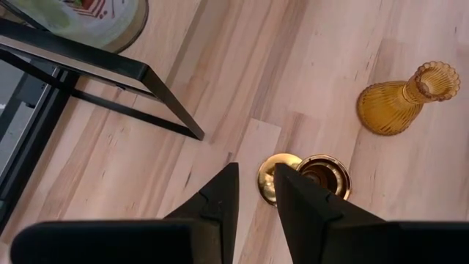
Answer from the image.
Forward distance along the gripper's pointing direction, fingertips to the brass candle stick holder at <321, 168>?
0.030 m
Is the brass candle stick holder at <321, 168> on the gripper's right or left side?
Right
